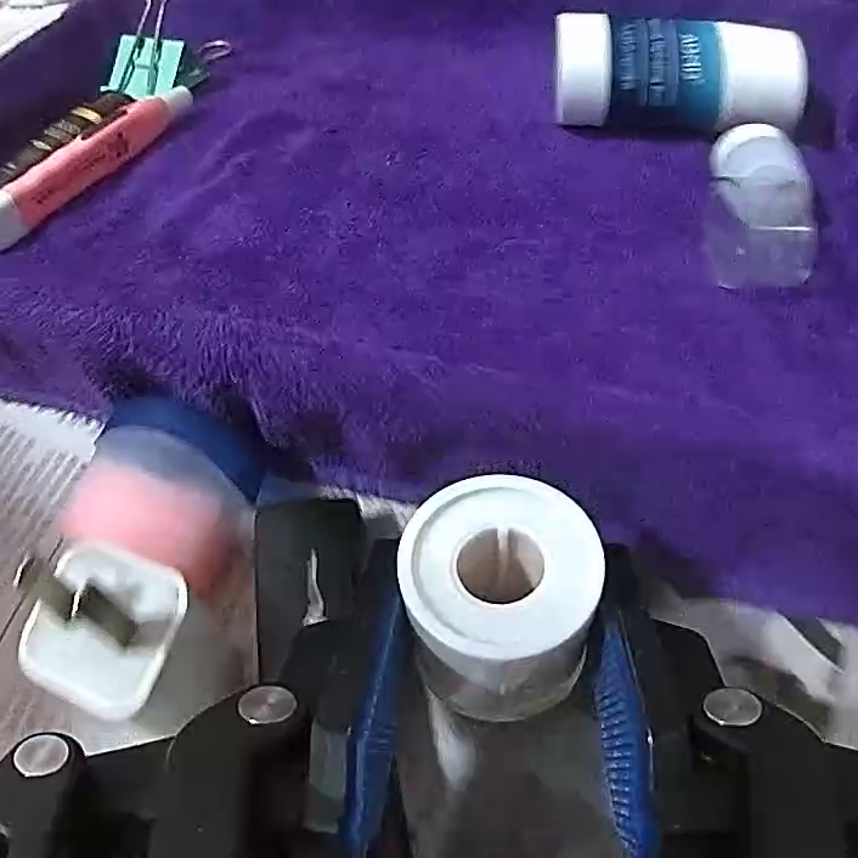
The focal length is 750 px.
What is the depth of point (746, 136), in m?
0.19
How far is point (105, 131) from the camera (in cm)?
21.2
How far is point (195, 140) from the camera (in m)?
0.23
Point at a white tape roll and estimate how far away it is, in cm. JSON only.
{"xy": [501, 564], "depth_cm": 10.8}
